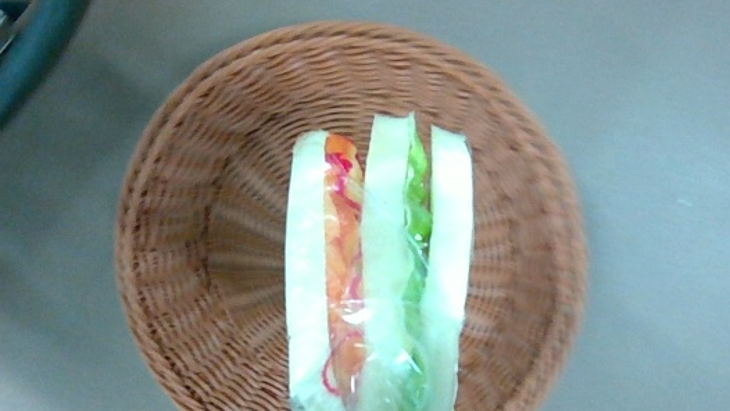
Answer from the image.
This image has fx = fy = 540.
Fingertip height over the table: 8.5 in
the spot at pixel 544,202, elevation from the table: 1.9 in
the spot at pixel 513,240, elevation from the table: 0.6 in
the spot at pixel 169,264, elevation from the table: 1.3 in
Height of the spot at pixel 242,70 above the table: 2.0 in
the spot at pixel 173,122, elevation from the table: 2.1 in
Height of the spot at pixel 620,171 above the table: 0.0 in
